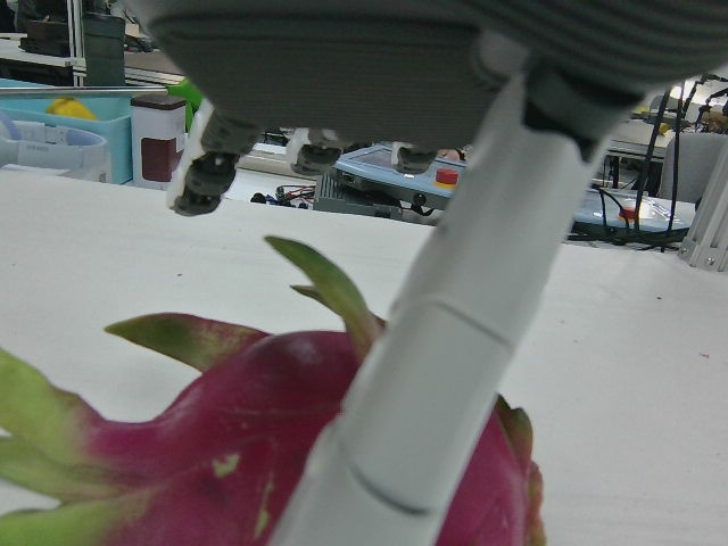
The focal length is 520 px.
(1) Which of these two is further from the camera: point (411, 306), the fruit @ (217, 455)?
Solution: fruit @ (217, 455)
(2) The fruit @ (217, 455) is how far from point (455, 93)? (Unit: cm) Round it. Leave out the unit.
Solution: 11
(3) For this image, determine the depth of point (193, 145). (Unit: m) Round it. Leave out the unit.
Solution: 0.16
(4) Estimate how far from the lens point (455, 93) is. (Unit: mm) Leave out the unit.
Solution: 89
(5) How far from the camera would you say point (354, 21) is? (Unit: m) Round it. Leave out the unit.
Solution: 0.08
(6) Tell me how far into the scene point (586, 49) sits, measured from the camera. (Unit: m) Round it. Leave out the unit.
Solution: 0.06
